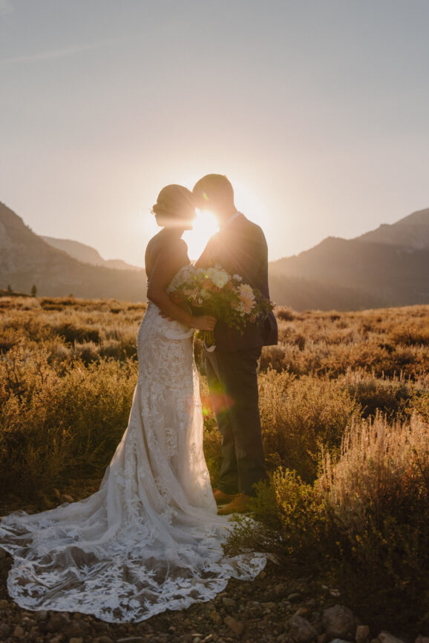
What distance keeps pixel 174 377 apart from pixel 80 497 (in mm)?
1522

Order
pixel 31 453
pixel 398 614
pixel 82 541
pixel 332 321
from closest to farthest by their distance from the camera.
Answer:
pixel 398 614
pixel 82 541
pixel 31 453
pixel 332 321

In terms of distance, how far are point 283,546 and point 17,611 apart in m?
1.60

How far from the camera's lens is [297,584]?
3.06 metres

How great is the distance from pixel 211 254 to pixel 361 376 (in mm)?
4838

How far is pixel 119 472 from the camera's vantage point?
13.0 ft

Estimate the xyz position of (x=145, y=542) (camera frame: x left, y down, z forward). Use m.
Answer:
(0.49, 1.56, 3.55)

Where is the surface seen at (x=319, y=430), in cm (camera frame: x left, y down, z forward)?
(-109, 113, 523)

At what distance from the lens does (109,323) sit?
55.3 ft

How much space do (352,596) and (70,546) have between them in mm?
1855

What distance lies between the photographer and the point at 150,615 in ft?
9.41

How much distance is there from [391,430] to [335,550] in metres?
1.19

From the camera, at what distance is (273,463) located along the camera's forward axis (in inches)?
185

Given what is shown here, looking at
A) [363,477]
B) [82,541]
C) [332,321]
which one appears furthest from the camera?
[332,321]

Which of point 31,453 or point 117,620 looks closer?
point 117,620

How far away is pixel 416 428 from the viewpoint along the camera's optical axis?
3.36 m

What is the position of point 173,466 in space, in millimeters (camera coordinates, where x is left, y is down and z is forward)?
(336, 1172, 4059)

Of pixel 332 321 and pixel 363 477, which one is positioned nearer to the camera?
pixel 363 477

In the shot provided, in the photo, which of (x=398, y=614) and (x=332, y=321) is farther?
(x=332, y=321)

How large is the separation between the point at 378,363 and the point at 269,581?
7400 mm

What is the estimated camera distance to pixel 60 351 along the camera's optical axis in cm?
984

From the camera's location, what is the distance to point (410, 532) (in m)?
2.69

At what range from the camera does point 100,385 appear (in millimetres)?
5925
